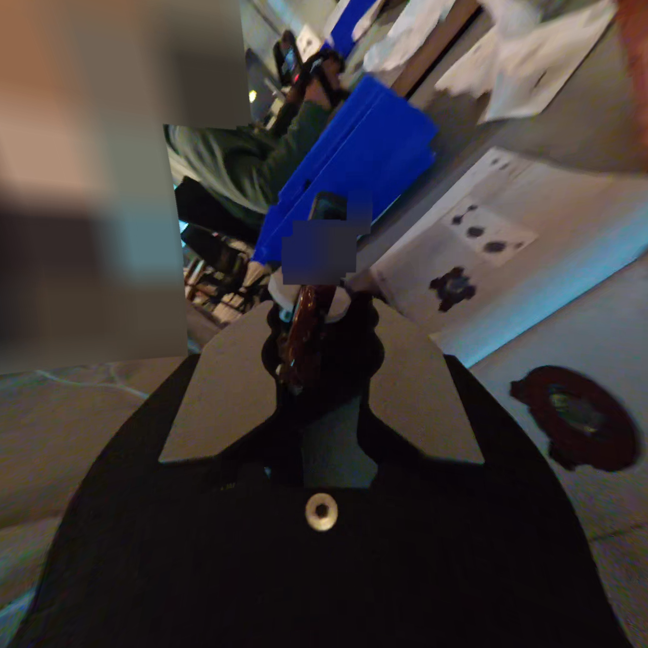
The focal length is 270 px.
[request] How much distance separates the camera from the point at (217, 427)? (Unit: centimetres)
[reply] 6.8 centimetres.
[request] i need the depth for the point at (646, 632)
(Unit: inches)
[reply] 4.0 inches.
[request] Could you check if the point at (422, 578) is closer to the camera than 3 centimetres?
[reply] No.
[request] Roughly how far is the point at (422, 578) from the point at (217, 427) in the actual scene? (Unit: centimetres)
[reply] 5.1 centimetres.
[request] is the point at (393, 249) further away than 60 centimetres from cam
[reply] No.
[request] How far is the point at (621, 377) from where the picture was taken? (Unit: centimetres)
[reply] 13.7 centimetres.
